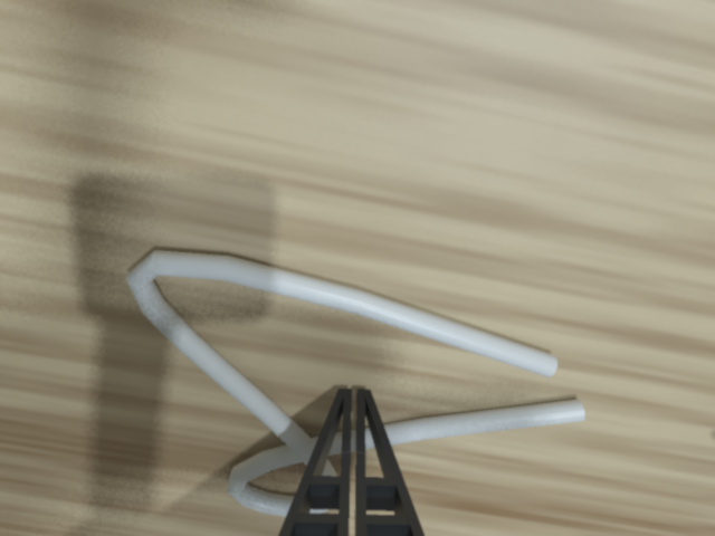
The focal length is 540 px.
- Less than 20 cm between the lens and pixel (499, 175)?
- yes
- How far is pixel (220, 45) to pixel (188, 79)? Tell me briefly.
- Close to 0.9 cm.
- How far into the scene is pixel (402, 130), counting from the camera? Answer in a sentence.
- Its depth is about 10.1 cm.
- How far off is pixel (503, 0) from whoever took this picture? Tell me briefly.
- Looks like 9.1 cm.
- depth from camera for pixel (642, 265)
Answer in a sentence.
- It's 11.4 cm away.
